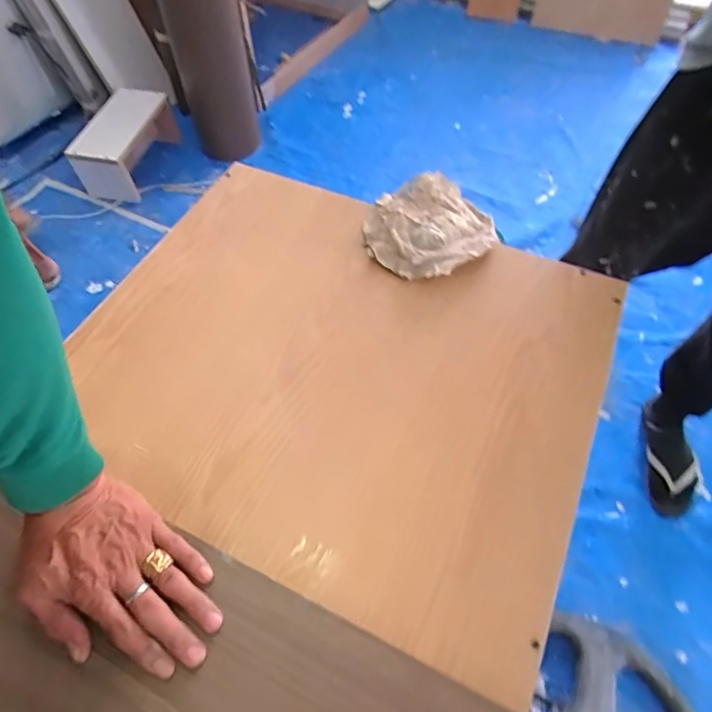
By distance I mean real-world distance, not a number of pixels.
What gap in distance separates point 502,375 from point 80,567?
456 mm

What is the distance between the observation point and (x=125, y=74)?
5.670ft

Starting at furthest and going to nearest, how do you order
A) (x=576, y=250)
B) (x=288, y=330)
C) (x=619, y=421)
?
1. (x=619, y=421)
2. (x=576, y=250)
3. (x=288, y=330)

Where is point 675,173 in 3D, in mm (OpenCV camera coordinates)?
(393, -224, 612)

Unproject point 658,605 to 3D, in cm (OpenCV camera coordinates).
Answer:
(61.5, 50.8, 101.5)

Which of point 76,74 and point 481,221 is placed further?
point 76,74

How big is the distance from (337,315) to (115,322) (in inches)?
10.70

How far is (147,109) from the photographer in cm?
155.8

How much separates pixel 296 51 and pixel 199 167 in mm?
784

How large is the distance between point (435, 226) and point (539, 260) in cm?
14.5

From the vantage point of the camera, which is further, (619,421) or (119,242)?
(119,242)

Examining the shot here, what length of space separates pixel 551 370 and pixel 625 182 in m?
0.325

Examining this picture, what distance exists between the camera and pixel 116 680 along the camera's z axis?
15.66 inches

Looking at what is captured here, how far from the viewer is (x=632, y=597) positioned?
3.359 feet

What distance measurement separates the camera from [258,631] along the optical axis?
41.7 cm

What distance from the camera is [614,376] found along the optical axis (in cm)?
128.6

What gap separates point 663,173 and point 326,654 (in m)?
0.658

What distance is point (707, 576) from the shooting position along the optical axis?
1.036 metres

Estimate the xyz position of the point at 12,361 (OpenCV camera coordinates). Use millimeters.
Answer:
(-213, 3, 308)

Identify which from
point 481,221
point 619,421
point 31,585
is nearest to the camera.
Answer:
point 31,585

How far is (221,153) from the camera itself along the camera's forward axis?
1.637 meters

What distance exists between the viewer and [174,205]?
163.7 centimetres
